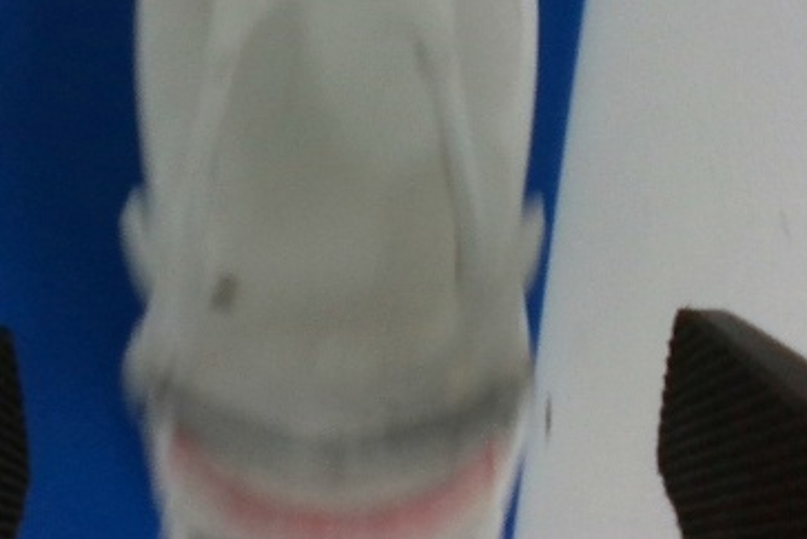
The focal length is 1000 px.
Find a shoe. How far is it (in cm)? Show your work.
Location: (331, 222)
Endpoints: (145, 164), (526, 164)
Span in the image = 526 - 145 = 381 px
True span: about 5.2 cm
Distance from the camera = focal length * true span / span in the image = 1000 * 5.2 / 381 = 13.6 cm
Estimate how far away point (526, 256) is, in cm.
13.9
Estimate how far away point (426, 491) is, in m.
0.142
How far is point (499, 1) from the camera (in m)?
0.129
